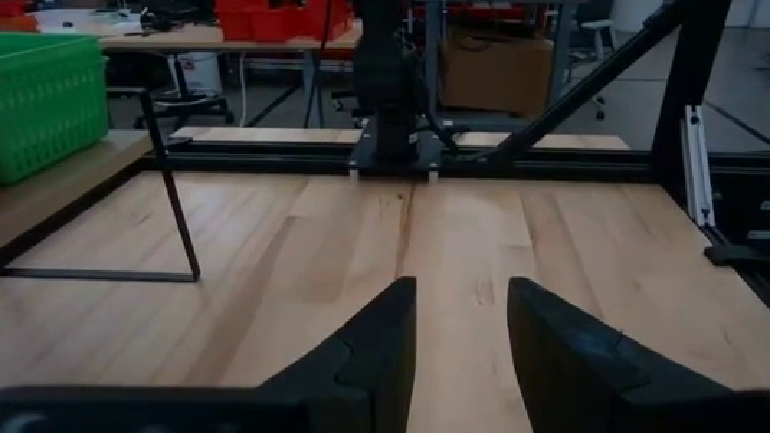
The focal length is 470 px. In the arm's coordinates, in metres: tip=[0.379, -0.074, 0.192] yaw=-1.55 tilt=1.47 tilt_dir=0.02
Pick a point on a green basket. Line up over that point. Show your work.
Green basket: at (36, 72)
Spot straight below the gripper: below the picture
Offset right in the picture ≈ -0.233 m
Offset up in the picture ≈ 0.180 m
Picture right, in the arm's axes = (cos(yaw), sin(yaw)) = (cos(-1.55), sin(-1.55)) = (0.021, -1.000)
Picture up, in the arm's axes = (-sin(yaw), cos(yaw)) = (1.000, 0.021)
Move = offset right × picture right + offset up × picture up = -0.233 × (0.021, -1.000) + 0.180 × (1.000, 0.021) = (0.175, 0.237) m
Target = tip + move = (0.379, -0.074) + (0.175, 0.237) = (0.554, 0.163) m
Distance to move = √(0.175² + 0.237²) = 0.295 m
Lined up before the move (within 0.02 m)? 0.295 ≥ 0.02, so no
